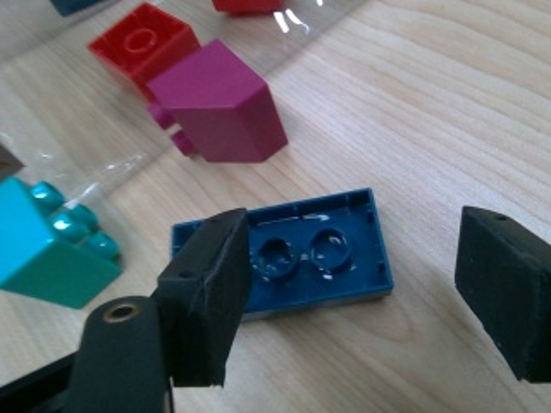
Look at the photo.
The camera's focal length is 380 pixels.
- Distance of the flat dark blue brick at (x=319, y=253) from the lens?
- Its depth is about 11.8cm.
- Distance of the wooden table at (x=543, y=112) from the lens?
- Its depth is about 13.4cm.
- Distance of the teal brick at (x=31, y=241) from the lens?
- Its depth is about 10.1cm.
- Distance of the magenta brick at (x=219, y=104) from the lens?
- Its depth is about 11.5cm.
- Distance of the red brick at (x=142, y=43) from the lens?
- Its depth is about 15.3cm.
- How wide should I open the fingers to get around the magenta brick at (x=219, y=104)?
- roughly 4.3cm
